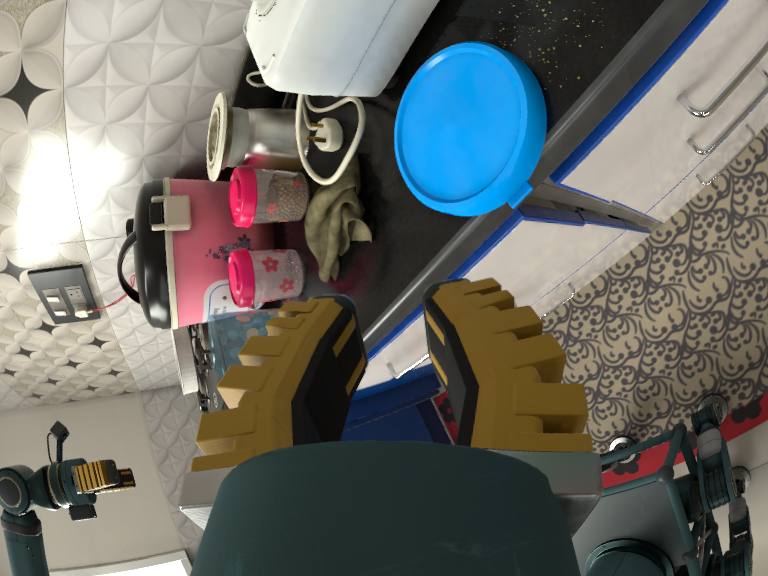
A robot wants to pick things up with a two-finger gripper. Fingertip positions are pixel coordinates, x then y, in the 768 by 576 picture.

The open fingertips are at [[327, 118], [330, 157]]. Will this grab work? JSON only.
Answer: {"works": false, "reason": "blocked"}

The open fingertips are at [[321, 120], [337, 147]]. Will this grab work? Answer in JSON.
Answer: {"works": false, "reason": "blocked"}

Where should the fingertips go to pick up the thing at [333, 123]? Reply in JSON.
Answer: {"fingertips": [[320, 153], [338, 112]]}

